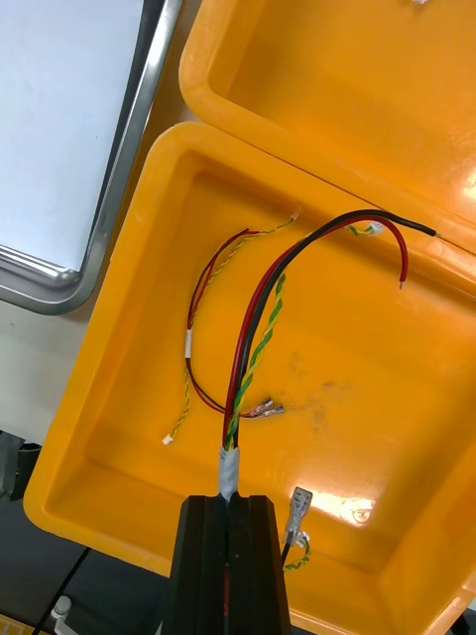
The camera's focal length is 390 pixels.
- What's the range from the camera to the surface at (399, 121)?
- 266 millimetres
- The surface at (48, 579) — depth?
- 1256 millimetres
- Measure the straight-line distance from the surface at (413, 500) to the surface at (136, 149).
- 370 millimetres
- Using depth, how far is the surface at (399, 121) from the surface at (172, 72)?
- 159 millimetres
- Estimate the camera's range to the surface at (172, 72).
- 264 millimetres
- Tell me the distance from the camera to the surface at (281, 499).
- 353 millimetres
